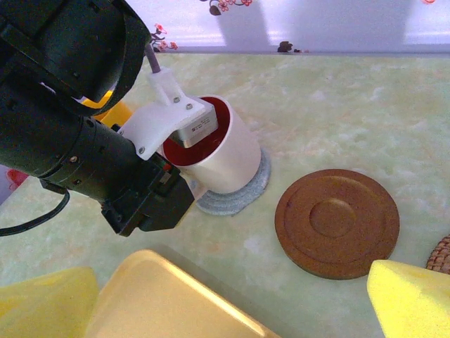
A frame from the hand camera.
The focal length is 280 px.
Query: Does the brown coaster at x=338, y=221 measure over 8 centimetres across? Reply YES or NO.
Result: YES.
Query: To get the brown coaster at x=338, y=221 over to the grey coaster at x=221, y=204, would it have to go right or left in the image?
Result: left
